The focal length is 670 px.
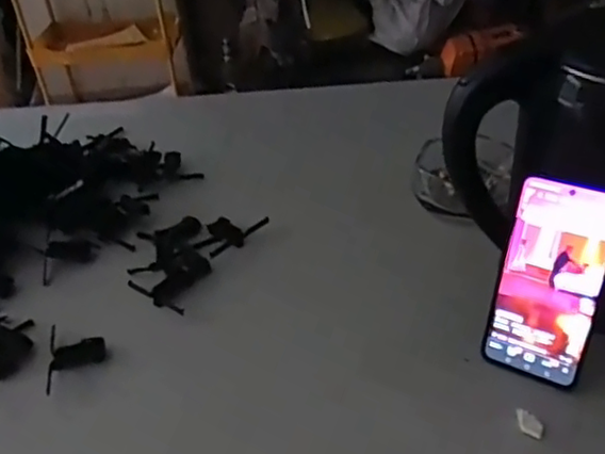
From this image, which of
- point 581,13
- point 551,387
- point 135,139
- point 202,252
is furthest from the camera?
point 135,139

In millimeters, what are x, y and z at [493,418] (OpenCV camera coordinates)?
(148, 148, 521)

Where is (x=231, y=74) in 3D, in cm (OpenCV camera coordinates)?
(-23.8, -51.2, 223.9)

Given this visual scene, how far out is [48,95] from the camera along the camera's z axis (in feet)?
6.73

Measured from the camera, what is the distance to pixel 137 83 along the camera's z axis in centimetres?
226.3

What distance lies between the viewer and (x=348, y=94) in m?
1.11

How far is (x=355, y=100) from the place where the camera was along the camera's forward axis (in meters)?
1.11

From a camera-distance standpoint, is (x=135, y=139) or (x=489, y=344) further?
(x=135, y=139)

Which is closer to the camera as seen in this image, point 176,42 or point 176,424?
point 176,424

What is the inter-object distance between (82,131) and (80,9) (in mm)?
1278

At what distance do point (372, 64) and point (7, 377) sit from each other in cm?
180.3

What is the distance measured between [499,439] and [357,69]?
1.82m

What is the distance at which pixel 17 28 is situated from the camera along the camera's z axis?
2.01 m

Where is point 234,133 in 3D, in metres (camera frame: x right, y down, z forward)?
(-0.113, -0.155, 1.112)

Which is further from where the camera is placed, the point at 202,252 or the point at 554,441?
the point at 202,252

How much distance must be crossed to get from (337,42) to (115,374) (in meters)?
1.69

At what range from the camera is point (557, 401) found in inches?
20.78

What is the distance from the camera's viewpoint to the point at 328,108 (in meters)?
1.12

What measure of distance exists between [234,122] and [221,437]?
0.66 metres

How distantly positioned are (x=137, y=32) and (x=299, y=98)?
1163mm

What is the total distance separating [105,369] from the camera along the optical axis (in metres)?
0.60

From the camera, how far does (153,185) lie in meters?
0.82

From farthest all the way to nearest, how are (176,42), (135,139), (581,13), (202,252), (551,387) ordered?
(176,42) > (135,139) > (202,252) > (551,387) > (581,13)
